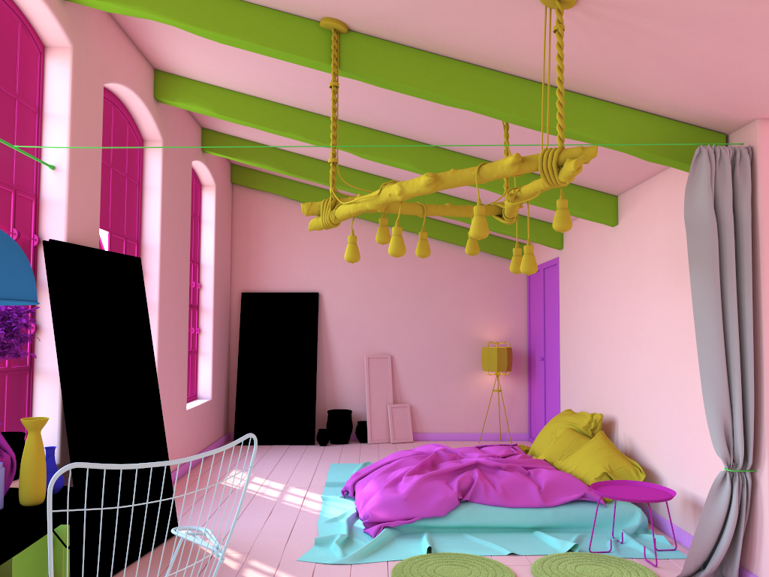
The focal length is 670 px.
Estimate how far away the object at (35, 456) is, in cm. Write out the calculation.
Endpoints: (34, 417), (31, 506)
True size: about 40.3 cm
Size in pixels = sqrt((34 - 31)^2 + (506 - 417)^2) = 89 px
Depth = focal length * true size / size in pixels = 670 * 40.3 / 89 = 303.4 cm
